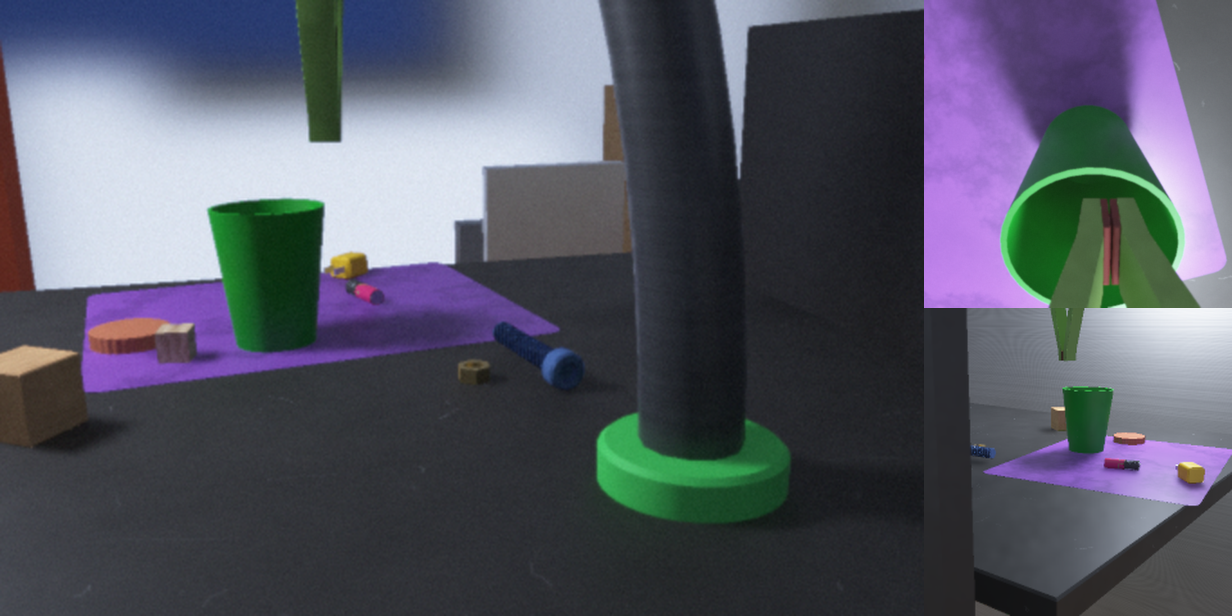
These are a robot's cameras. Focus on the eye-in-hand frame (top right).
what is distance of pixel [1175, 265] to the camera
Answer in cm. Answer: 20.6 cm
pixel [954, 239] or the cup at [1060, 201] nearer to camera Answer: the cup at [1060, 201]
Give the 3D distance separating pixel [984, 16] and the cup at [1060, 201]. Answer in cm. Answer: 12.0 cm
Please identify which of pixel [1133, 151] and pixel [984, 16] is nearest the camera. Answer: pixel [1133, 151]
Of pixel [927, 277] and pixel [1035, 9], which has the smaller depth? Answer: pixel [1035, 9]
